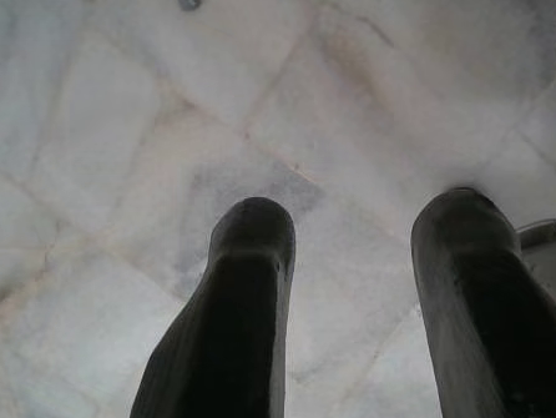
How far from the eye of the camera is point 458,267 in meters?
0.073

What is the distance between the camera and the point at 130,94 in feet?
2.172

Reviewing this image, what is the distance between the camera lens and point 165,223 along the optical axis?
677 mm

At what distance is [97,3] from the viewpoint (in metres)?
0.664

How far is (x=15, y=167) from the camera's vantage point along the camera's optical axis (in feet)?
2.397

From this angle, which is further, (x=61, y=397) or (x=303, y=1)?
(x=61, y=397)

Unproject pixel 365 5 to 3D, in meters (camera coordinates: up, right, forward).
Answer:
(0.234, 0.101, 0.574)

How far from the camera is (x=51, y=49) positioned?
0.686m

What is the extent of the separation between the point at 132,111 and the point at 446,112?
39.1 centimetres

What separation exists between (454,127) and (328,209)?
0.174m

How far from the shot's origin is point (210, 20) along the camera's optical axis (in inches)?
24.43

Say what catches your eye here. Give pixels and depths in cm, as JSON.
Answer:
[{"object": "marble floor", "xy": [413, 29], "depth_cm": 55.7}]

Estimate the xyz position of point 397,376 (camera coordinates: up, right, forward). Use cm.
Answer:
(-20.7, 14.8, 62.1)

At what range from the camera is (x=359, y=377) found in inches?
24.95

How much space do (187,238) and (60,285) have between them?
0.212 metres

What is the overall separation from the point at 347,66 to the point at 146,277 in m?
0.380

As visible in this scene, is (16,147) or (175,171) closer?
(175,171)

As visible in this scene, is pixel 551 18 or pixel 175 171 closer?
pixel 551 18
